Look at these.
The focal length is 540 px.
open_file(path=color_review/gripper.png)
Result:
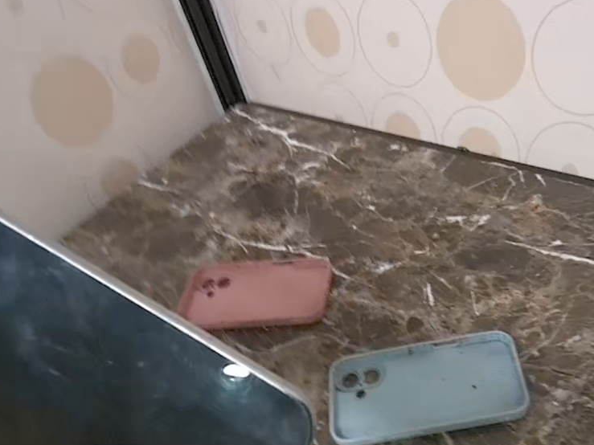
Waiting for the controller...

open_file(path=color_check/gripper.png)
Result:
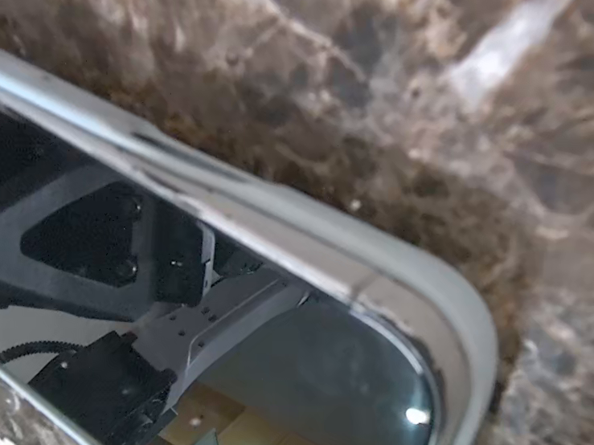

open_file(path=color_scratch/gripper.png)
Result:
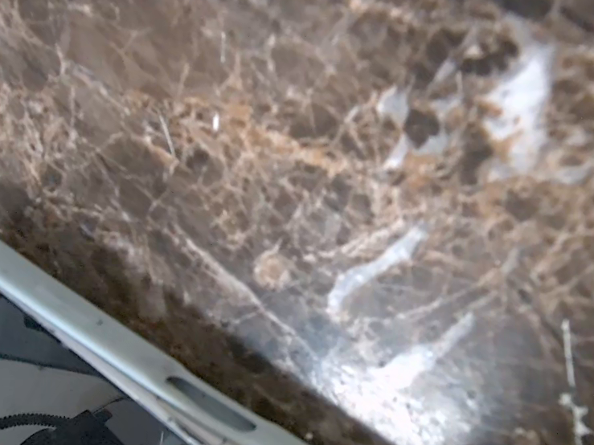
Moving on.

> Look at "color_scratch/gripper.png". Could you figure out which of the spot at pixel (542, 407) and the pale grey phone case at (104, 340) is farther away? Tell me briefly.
Looks like the pale grey phone case at (104, 340).
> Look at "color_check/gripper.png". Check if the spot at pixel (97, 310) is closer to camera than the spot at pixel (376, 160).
No.
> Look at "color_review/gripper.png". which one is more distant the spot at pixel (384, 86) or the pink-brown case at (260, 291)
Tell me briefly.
Farther: the spot at pixel (384, 86)
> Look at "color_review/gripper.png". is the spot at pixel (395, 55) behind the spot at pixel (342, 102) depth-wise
No.
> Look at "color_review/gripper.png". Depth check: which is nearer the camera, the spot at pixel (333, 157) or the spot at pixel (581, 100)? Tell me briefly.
Closer: the spot at pixel (581, 100)
